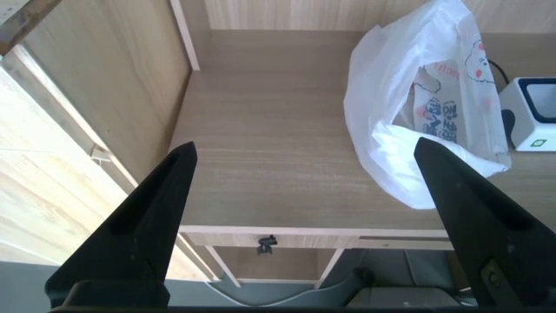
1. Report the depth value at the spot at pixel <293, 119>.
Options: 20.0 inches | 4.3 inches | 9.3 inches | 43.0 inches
20.0 inches
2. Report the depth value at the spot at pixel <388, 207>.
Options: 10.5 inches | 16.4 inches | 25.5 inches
16.4 inches
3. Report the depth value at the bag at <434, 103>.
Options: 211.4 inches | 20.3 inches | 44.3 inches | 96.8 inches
20.3 inches
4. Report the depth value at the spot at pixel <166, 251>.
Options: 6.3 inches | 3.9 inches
3.9 inches
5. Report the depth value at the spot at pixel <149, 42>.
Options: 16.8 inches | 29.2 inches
16.8 inches
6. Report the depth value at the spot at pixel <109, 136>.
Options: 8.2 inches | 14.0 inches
14.0 inches
